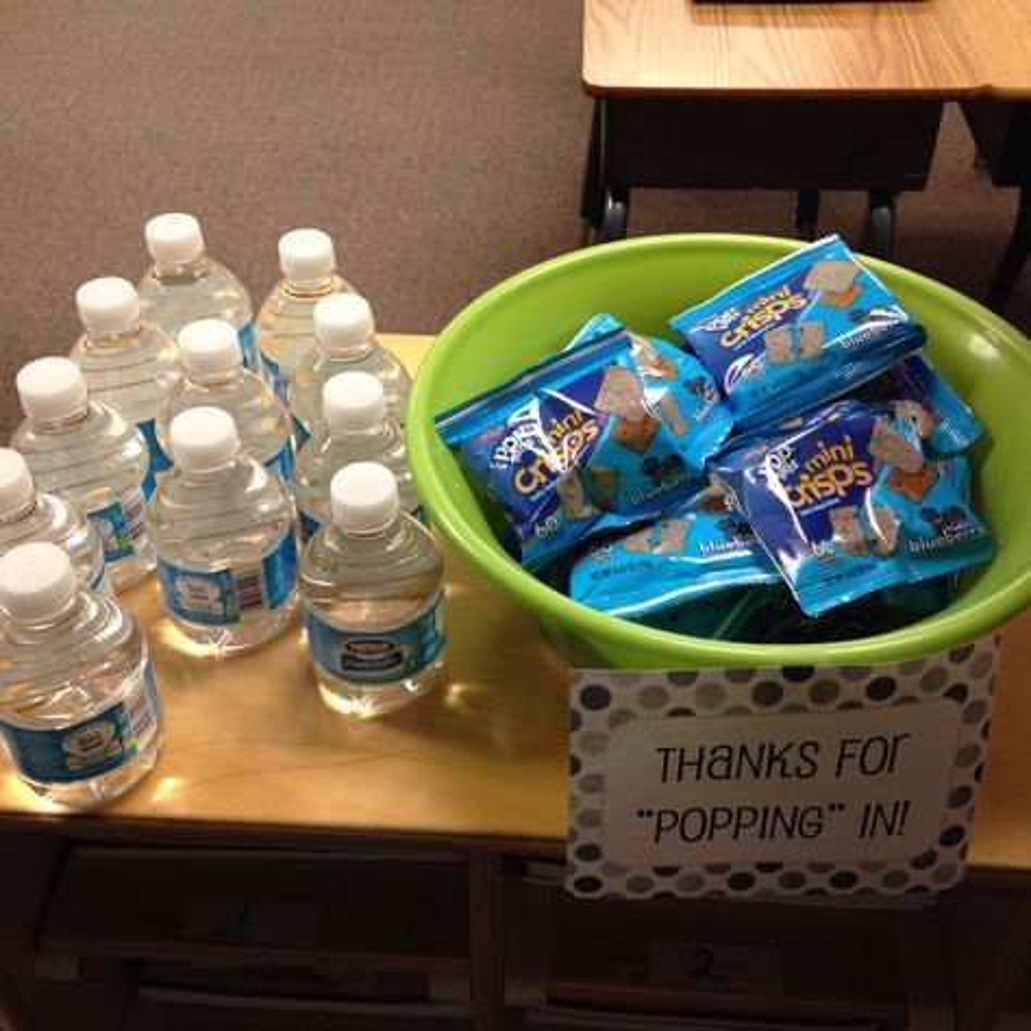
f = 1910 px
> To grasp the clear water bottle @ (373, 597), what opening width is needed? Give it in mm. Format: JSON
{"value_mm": 60}
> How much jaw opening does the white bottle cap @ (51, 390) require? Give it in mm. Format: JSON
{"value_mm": 31}
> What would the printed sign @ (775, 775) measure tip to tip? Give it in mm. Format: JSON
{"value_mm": 161}
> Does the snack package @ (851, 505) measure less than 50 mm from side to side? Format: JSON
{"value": false}
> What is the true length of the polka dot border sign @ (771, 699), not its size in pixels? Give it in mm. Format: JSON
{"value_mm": 161}
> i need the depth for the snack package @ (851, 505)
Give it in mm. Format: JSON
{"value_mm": 826}
